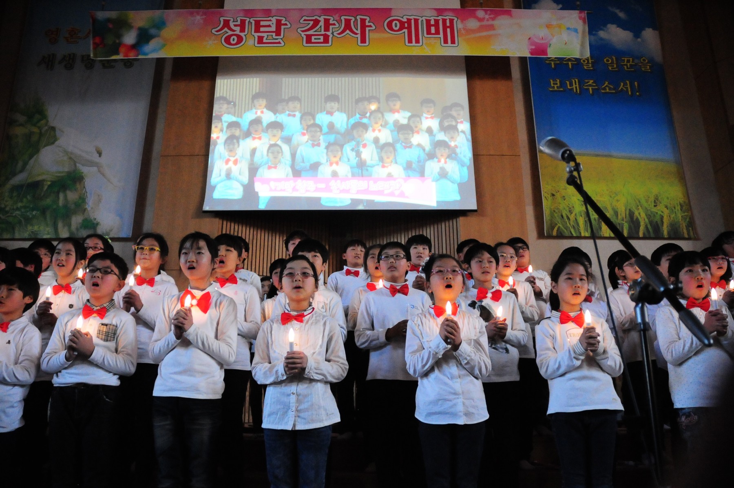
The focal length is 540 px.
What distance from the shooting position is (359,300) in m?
3.77

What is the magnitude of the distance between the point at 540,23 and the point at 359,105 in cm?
236

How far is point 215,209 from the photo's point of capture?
6.19m

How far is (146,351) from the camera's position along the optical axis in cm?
327

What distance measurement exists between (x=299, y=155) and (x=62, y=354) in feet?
12.7

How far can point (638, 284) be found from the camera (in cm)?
179

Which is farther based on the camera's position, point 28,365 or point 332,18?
point 332,18

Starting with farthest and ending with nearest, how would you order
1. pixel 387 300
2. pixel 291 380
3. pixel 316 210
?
pixel 316 210 > pixel 387 300 > pixel 291 380

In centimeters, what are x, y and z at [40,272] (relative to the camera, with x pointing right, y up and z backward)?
(-245, -21, -403)

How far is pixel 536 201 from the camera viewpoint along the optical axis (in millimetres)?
6555

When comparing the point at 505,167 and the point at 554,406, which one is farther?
the point at 505,167

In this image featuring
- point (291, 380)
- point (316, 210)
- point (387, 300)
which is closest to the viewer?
point (291, 380)

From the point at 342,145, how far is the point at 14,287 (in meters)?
3.86

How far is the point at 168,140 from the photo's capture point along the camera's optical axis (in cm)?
668

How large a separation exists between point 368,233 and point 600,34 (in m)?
3.98

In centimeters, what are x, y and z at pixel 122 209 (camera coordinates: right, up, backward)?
(-296, 42, -648)

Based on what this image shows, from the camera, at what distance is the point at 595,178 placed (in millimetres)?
6480

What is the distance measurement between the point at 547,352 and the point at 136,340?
2297 mm

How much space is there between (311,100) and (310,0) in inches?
54.4

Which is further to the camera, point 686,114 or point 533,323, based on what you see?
point 686,114

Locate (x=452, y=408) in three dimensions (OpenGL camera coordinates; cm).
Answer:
(42, -81, -266)

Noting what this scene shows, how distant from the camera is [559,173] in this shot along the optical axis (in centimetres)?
658

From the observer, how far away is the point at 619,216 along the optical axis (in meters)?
6.34
